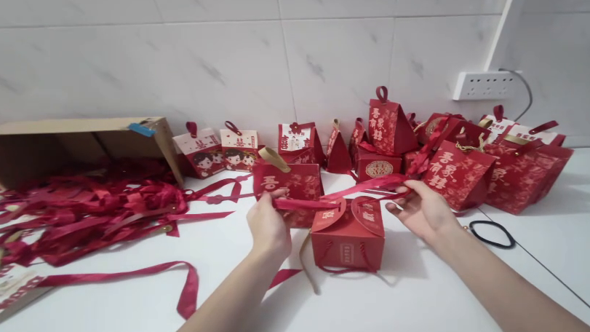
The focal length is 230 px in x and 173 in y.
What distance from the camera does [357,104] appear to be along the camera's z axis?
57.7cm

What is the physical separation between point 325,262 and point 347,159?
0.335 m

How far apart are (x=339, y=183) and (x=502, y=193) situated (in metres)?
0.331

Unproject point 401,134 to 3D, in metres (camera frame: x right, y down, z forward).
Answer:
(0.220, -0.087, 0.443)

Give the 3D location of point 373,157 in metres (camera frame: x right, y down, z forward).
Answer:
(0.174, -0.026, 0.485)

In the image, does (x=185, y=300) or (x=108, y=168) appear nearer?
(x=185, y=300)

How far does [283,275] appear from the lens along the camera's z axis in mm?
324

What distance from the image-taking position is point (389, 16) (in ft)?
1.497

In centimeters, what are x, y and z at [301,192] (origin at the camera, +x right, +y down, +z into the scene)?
(1.2, 5.7, 38.1)

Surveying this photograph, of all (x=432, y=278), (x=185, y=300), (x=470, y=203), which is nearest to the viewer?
(x=432, y=278)

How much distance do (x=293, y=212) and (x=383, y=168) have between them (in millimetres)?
244

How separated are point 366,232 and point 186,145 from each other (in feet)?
1.655

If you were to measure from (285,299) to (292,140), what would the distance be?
433 millimetres

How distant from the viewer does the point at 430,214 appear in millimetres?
257

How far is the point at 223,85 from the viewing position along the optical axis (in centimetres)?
59.4

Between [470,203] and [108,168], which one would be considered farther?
[108,168]

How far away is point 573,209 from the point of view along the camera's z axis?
34.1cm

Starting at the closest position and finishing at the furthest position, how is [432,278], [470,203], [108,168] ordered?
[432,278]
[470,203]
[108,168]

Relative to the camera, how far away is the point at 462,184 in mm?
369

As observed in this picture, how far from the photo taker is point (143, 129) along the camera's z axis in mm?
500

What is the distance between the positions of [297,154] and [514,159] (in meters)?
0.408

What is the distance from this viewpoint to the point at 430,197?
0.261 meters

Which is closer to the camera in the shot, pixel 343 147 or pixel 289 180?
pixel 289 180
